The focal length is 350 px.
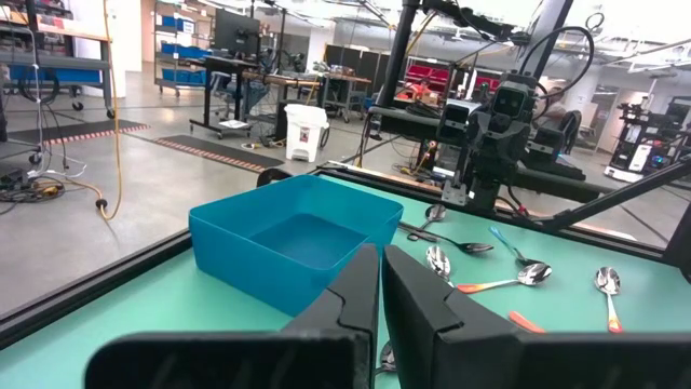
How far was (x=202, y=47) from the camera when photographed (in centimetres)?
525.6

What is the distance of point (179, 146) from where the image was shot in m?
3.80

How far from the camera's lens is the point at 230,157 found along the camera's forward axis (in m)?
3.73

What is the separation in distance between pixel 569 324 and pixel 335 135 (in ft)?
16.00

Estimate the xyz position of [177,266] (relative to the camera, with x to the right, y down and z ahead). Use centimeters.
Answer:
(-19.4, 7.8, 39.4)

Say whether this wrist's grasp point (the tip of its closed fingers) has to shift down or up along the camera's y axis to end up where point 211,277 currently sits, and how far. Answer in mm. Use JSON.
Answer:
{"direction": "down", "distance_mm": 69}

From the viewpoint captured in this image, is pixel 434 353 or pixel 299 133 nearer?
pixel 434 353

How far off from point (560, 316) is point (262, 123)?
4995 mm

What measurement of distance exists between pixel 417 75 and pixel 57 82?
438.5 cm

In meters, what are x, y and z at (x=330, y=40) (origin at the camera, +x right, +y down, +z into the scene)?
(-0.265, -2.362, 5.240)

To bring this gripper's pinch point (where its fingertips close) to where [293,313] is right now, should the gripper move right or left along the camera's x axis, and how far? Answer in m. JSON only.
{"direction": "left", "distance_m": 0.066}

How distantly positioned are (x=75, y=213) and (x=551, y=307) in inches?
102.33

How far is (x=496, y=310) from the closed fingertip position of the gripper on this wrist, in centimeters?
37.5

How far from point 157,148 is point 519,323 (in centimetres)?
390.9

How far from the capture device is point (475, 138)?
55.5 cm

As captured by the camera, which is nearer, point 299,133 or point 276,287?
point 276,287

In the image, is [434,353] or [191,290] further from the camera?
[191,290]

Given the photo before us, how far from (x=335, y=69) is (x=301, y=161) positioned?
2.01 metres

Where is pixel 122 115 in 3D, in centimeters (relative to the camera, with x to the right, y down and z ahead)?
(-300.2, -109.7, 460.3)

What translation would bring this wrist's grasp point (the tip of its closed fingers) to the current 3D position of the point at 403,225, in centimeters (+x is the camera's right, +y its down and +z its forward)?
(8.7, 3.0, 51.1)

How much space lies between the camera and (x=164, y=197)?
8.484 feet

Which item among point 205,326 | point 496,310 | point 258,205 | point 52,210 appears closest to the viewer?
point 205,326

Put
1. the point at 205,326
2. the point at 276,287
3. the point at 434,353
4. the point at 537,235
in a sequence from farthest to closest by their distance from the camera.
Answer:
the point at 537,235 → the point at 276,287 → the point at 205,326 → the point at 434,353

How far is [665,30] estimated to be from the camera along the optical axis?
434.1 cm

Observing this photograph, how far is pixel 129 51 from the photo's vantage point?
17.379ft

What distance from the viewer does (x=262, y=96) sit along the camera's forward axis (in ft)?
15.92

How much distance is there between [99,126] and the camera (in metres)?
3.91
